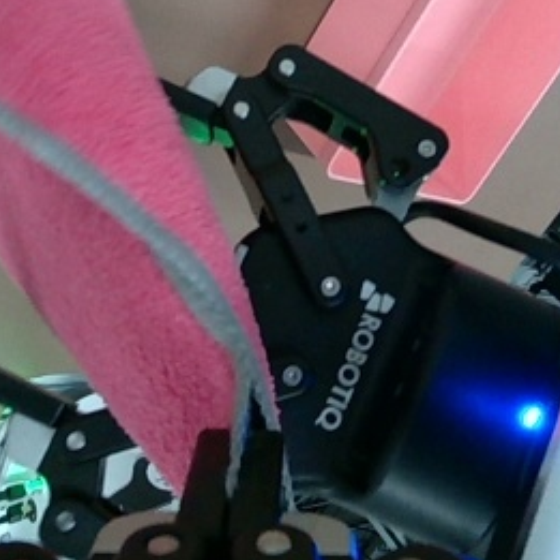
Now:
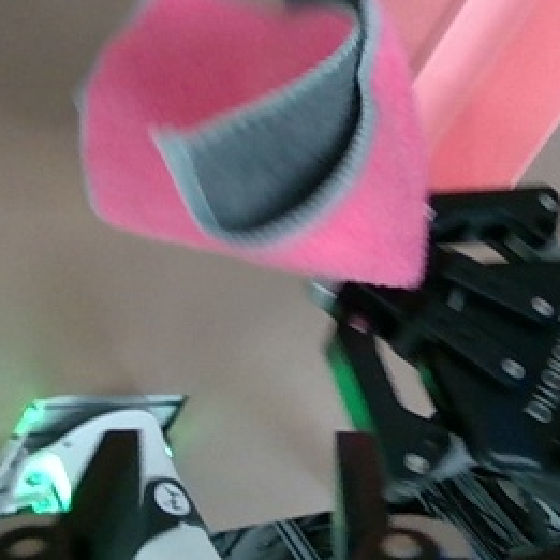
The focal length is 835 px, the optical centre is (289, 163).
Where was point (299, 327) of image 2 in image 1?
hidden
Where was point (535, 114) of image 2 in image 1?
[523, 83]
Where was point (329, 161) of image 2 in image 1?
moved
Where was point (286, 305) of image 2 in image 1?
hidden
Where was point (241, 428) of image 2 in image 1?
hidden
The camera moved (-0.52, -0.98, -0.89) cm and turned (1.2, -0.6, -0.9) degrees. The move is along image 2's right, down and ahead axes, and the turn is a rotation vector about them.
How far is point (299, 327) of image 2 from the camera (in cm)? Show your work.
Match in image 1: hidden, so can't triangulate
Depth by eye ≈ 101.6 cm
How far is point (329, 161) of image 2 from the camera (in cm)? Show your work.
Match in image 1: it moved, so can't triangulate
Depth by eye ≈ 21.8 cm
